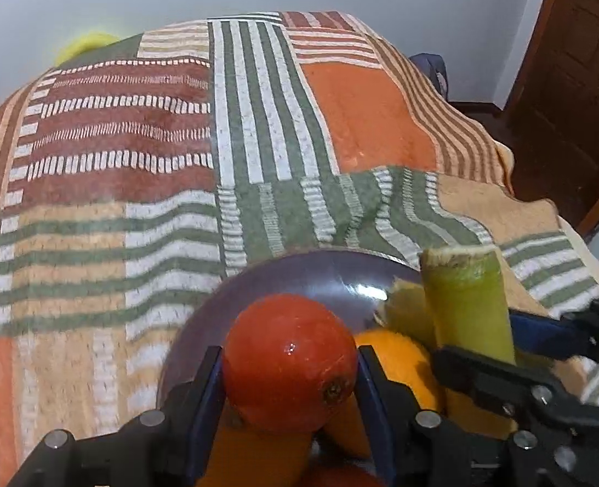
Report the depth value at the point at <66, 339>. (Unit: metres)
0.173 m
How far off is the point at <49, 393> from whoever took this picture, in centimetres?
15.1 cm
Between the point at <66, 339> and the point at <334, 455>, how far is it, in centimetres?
17.6 cm
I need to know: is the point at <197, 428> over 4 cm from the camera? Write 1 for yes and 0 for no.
1
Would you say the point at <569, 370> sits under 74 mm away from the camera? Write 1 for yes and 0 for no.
0
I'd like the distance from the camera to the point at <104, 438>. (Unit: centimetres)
6.7 cm
